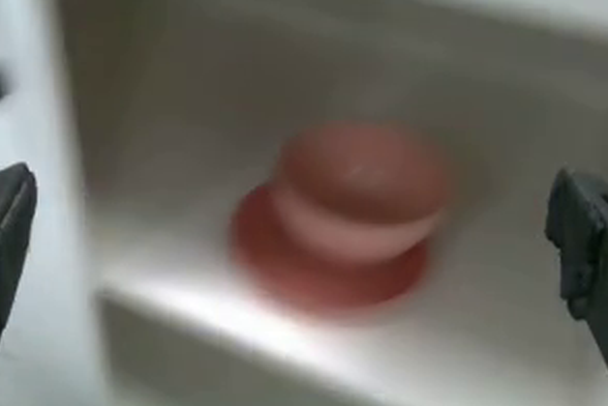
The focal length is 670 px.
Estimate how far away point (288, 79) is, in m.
0.717
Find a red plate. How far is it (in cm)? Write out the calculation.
Location: (319, 286)
Edges: (233, 230), (409, 291)
Size in the image = √((409 − 233)² + (291 − 230)²) = 186 px
True size ≈ 14.4 cm
Distance from the camera = focal length × true size / size in the image = 670 × 14.4 / 186 = 51.9 cm
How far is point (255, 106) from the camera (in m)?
0.685
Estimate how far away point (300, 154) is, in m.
0.556
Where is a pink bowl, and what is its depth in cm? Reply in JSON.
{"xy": [360, 185], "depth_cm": 58.1}
